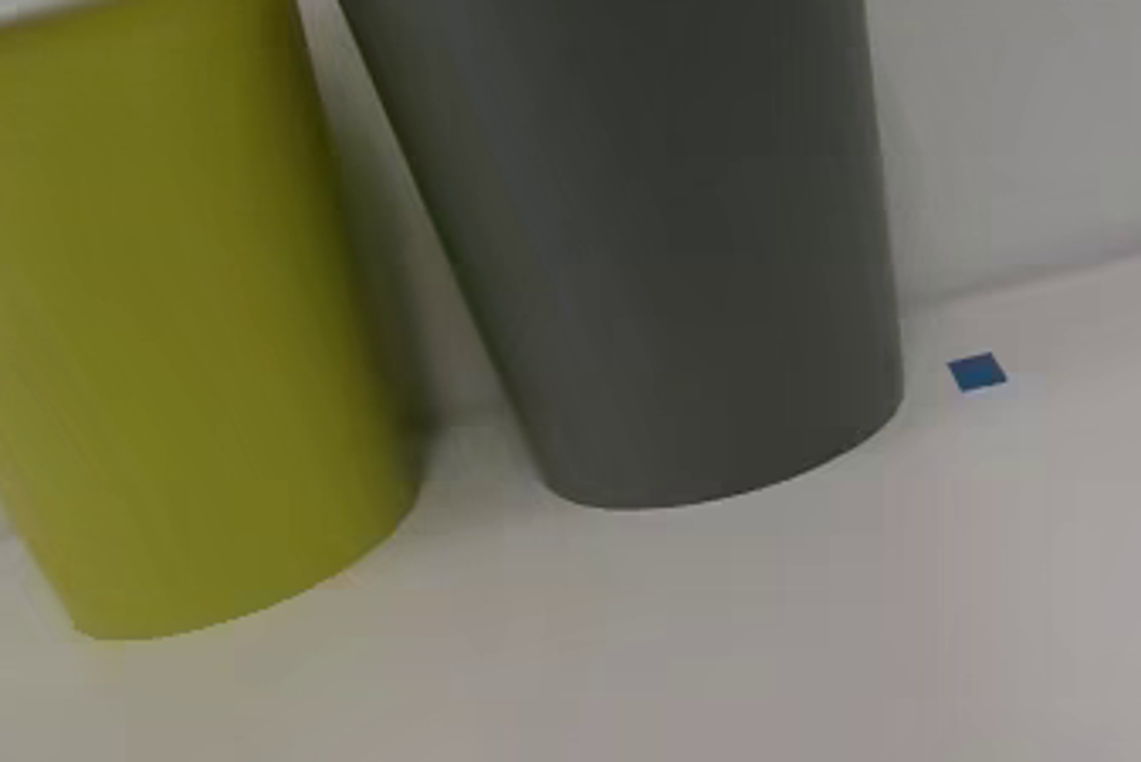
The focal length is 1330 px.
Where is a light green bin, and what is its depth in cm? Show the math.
Position in the image: (140, 313)
Edges: (29, 18), (219, 622)
Apparent size = √((219 - 29)² + (622 - 18)²) = 633 px
Physical size ≈ 22.7 cm
Depth = focal length × physical size / apparent size = 1330 × 22.7 / 633 = 47.7 cm
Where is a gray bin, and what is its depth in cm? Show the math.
Position in the image: (648, 174)
Edges: (443, 236), (875, 100)
Apparent size = √((875 - 443)² + (236 - 100)²) = 453 px
Physical size ≈ 16.7 cm
Depth = focal length × physical size / apparent size = 1330 × 16.7 / 453 = 49.0 cm
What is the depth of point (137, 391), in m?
0.480
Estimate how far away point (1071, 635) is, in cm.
35.4
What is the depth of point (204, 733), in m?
0.437
